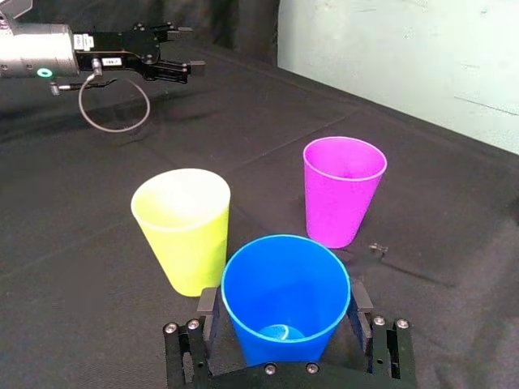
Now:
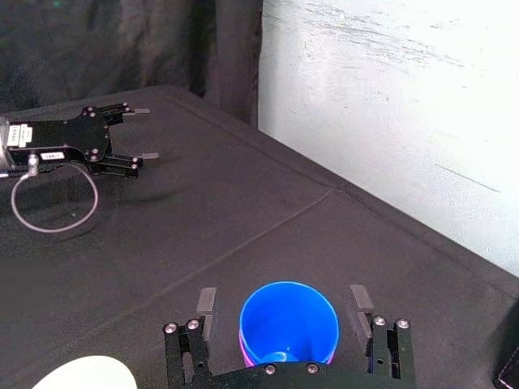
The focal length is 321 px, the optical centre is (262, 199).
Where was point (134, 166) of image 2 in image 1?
[184, 69]
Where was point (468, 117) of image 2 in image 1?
[488, 42]
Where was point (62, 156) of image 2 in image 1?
[119, 62]
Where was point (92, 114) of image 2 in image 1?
[142, 29]
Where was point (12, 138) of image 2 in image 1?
[77, 44]
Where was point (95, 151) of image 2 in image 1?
[149, 56]
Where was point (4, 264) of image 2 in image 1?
[73, 161]
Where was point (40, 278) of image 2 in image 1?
[107, 169]
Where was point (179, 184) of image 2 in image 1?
[216, 107]
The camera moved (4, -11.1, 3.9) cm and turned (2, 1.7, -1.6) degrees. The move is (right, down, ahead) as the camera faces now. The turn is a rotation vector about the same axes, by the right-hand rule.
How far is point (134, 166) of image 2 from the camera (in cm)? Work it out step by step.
Same point in image 1: (184, 69)
Lens distortion: small
With the camera's turn undone = (184, 69) rotated by (-2, -1.7, 1.6) degrees = (178, 79)
Parallax in y = 79 - 166 = -87 px
Pixels from centre = 79 - 199 = -120 px
Depth = (focal length × move down - pixels from centre × move ahead) / parallax = (321 × (-11.1) - (-120) × 3.9) / (-87) = (-3563.1 - (-468)) / (-87) = -3095.1 / (-87) = 35.6 cm
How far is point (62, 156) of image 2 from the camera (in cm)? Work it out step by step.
Same point in image 1: (119, 62)
Lens distortion: small
With the camera's turn undone = (119, 62) rotated by (-2, -1.7, 1.6) degrees = (113, 69)
Parallax in y = 69 - 156 = -87 px
Pixels from centre = 69 - 199 = -130 px
Depth = (focal length × move down - pixels from centre × move ahead) / parallax = (321 × (-11.1) - (-130) × 3.9) / (-87) = (-3563.1 - (-507)) / (-87) = -3056.1 / (-87) = 35.1 cm
